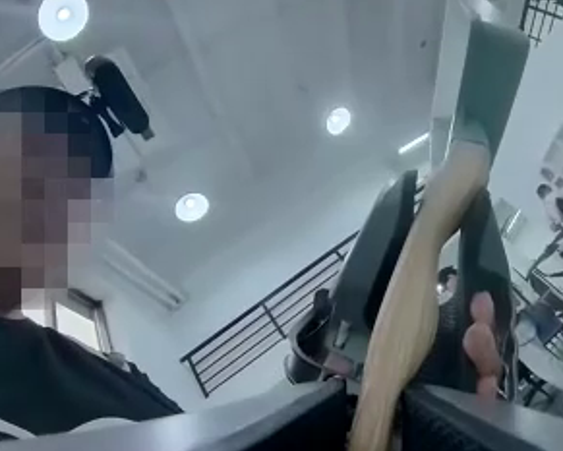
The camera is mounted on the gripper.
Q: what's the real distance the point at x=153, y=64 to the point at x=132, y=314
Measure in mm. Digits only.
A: 4183
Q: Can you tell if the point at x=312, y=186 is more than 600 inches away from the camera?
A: no
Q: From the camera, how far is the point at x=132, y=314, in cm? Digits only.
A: 537.1
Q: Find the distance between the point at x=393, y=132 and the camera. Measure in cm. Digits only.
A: 639.1
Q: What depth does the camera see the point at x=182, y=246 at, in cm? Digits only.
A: 574.2
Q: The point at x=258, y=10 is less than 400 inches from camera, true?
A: yes
